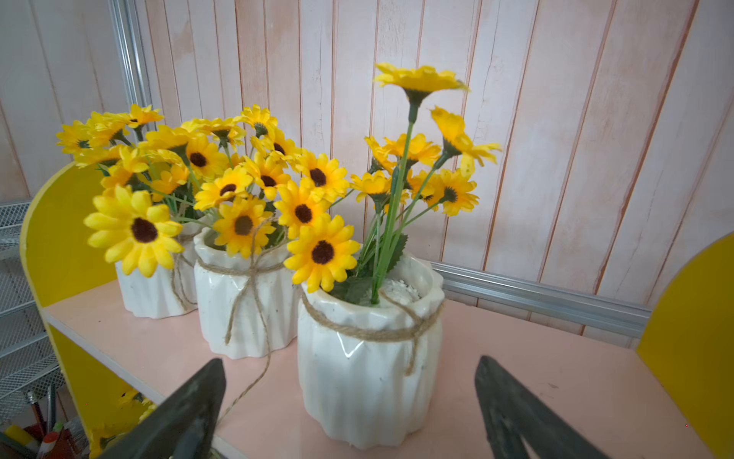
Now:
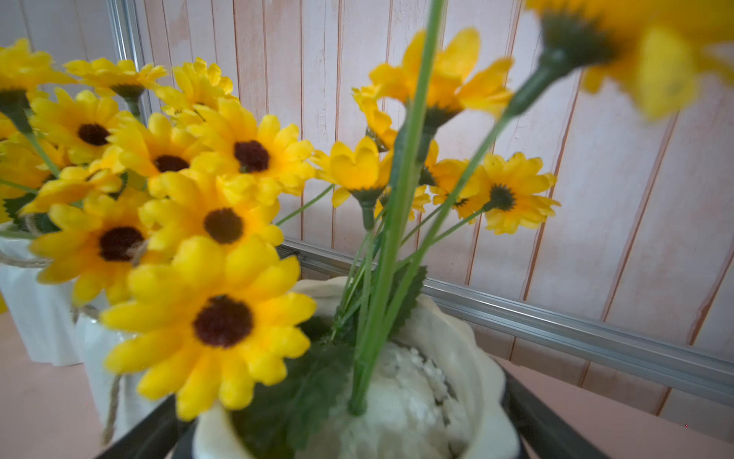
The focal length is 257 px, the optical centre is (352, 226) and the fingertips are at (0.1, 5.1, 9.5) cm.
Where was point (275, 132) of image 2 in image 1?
[326, 163]
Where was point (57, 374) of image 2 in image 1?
[156, 323]
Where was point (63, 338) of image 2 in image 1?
[161, 299]
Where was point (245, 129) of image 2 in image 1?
[312, 162]
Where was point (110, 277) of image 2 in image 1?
[241, 242]
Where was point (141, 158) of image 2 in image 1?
[256, 180]
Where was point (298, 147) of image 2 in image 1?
[339, 171]
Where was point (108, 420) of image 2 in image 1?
[228, 329]
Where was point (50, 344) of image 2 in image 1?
[153, 302]
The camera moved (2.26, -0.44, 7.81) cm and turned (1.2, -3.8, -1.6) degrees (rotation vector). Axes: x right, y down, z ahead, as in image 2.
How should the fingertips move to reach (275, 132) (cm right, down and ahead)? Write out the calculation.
Same point in image 1: (326, 163)
Lens distortion: small
Corrected for the turn = (326, 163) rotated by (-1.2, 3.8, 1.6) degrees = (345, 168)
Shift in x = 345 - 275 = 70 px
Pixels from centre = 345 - 352 = -7 px
Depth = (focal length * move right - pixels from centre * move ahead) / shift = (257 * 2.26 - (-7) * 7.81) / 70 = (580.82 - (-54.67)) / 70 = 635.49 / 70 = 9.1 cm
Right of the camera ≈ -2.7 cm
Down from the camera ≈ -3.1 cm
Offset = (right, down, depth) - fingertips = (-2.7, -3.1, 9.1) - (0.1, 5.1, 9.5) = (-2.8, -8.2, -0.4) cm
Is that point where the fingertips would close? no
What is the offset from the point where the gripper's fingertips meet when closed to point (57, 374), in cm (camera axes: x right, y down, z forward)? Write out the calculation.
Same point in image 1: (156, 323)
Lens distortion: small
Corrected for the turn = (156, 323) rotated by (-1.2, 3.8, 1.6) degrees = (178, 319)
Shift in x = 178 - 57 = 121 px
Pixels from centre = 178 - 352 = -174 px
Depth = (focal length * move right - pixels from centre * move ahead) / shift = (257 * 2.26 - (-174) * 7.81) / 121 = (580.82 - (-1358.94)) / 121 = 1939.76 / 121 = 16.0 cm
Right of the camera ≈ -18.4 cm
Down from the camera ≈ 8.7 cm
Offset = (right, down, depth) - fingertips = (-18.4, 8.7, 16.0) - (0.1, 5.1, 9.5) = (-18.5, 3.6, 6.5) cm
Is that point where the fingertips would close? no
